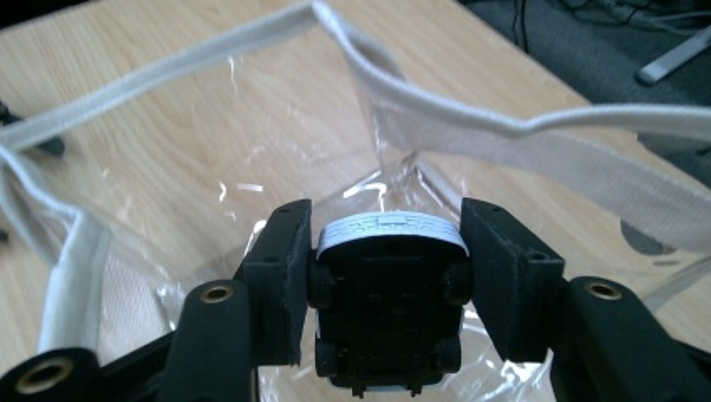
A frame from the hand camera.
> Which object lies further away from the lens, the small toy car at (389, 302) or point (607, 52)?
Point (607, 52) is the farther one.
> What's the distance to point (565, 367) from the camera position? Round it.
It's 7cm away.
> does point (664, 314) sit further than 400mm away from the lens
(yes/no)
No
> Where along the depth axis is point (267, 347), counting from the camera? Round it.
Roughly 7cm from the viewpoint.
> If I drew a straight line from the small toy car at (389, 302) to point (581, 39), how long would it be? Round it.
They're about 177cm apart.
